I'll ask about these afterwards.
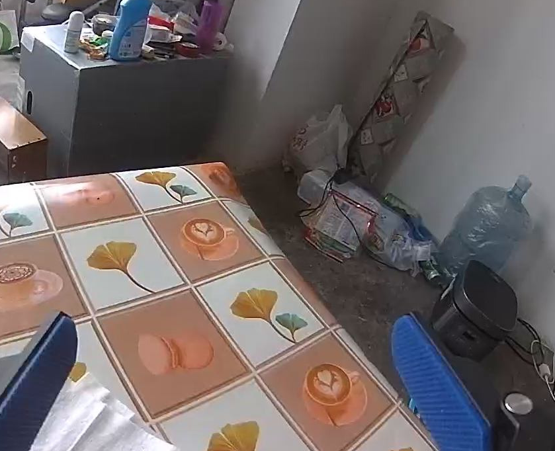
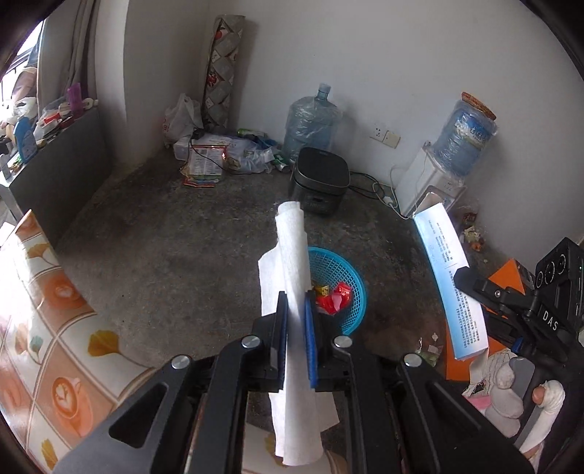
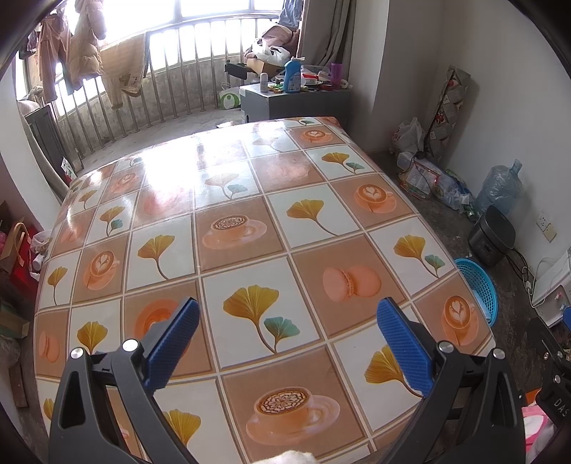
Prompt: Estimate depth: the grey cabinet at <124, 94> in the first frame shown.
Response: 0.944 m

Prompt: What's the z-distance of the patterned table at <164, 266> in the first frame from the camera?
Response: 0.366 m

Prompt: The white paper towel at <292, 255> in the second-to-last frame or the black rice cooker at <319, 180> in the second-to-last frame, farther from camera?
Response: The black rice cooker

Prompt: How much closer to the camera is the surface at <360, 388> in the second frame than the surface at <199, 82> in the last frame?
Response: 1.583 m

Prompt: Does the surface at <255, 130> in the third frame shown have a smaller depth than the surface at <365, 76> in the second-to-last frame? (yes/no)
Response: Yes

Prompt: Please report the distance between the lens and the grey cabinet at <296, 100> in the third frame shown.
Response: 0.915 m

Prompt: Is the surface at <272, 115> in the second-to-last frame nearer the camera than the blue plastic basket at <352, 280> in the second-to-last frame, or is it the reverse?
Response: The blue plastic basket at <352, 280> in the second-to-last frame

